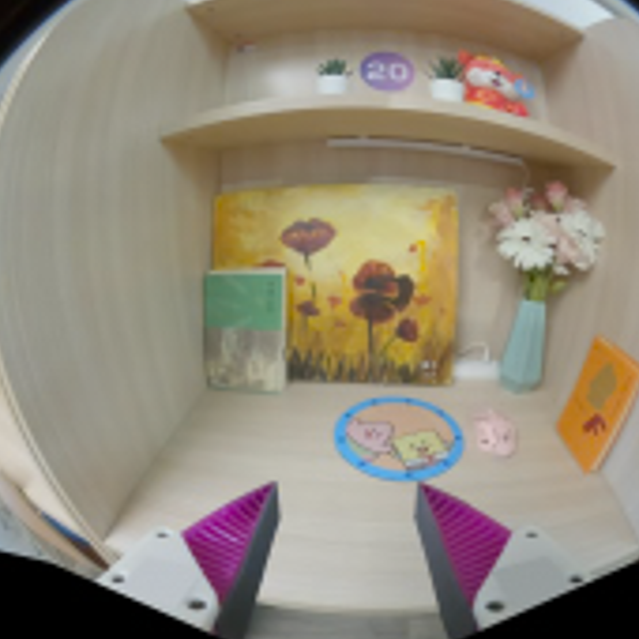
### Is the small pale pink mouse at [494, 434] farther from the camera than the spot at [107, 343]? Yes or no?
yes

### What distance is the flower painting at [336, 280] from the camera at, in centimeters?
64 centimeters.

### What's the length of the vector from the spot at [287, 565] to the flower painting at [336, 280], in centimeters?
The distance is about 50 centimeters.

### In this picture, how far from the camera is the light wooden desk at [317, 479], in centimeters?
Its depth is about 42 centimeters.

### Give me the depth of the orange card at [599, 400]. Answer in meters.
Somewhere near 0.36 meters.

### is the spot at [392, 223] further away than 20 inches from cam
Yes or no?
yes

